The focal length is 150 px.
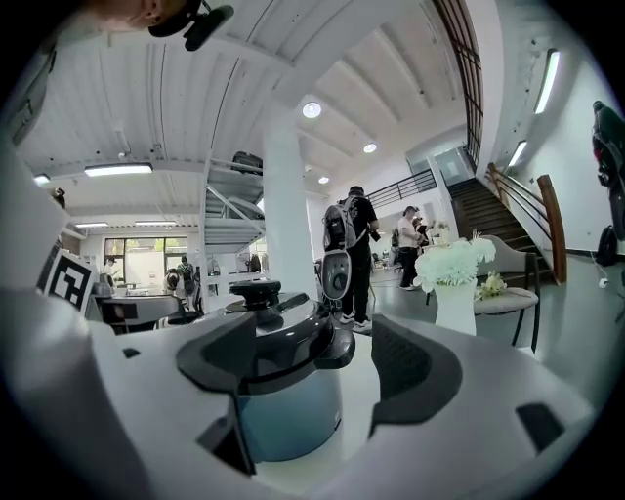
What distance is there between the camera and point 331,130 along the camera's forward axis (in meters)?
4.747

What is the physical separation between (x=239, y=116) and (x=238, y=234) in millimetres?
1480

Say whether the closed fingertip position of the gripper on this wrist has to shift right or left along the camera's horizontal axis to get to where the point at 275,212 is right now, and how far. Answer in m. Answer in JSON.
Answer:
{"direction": "left", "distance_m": 0.222}

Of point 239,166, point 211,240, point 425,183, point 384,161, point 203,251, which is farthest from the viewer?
point 384,161

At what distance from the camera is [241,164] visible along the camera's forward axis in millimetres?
1045

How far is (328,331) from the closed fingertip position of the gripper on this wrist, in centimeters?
10.7

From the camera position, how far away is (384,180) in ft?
18.755

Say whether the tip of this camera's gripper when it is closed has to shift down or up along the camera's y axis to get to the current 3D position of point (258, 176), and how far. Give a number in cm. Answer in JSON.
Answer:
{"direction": "up", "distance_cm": 64.2}

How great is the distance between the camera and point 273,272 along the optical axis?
0.958 m

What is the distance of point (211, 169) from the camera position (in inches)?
36.53

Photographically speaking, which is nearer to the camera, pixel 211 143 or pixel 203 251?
pixel 203 251

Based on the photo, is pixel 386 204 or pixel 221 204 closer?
pixel 221 204

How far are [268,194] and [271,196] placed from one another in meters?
0.078

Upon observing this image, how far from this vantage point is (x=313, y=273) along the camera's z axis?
99.5cm

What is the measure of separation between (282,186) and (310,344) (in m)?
0.988

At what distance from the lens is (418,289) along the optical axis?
2292mm

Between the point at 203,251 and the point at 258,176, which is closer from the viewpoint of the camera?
the point at 203,251

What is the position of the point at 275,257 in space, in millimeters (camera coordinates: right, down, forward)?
(-228, 82, 924)

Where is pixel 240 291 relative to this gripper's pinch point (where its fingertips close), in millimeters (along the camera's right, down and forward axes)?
(-104, 21, 107)

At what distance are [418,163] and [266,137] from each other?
6.331 m

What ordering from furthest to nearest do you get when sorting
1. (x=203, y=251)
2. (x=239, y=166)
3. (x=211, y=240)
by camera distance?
(x=211, y=240)
(x=239, y=166)
(x=203, y=251)

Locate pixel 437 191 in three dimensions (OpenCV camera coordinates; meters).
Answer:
(4.455, -1.869, 4.150)

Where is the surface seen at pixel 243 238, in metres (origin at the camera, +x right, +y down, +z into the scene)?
(-0.777, -0.065, 1.600)

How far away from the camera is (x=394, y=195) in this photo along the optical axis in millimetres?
5520

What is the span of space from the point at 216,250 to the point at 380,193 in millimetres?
6353

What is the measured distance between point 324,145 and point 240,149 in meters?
4.428

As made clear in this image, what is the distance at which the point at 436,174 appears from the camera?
63.64 inches
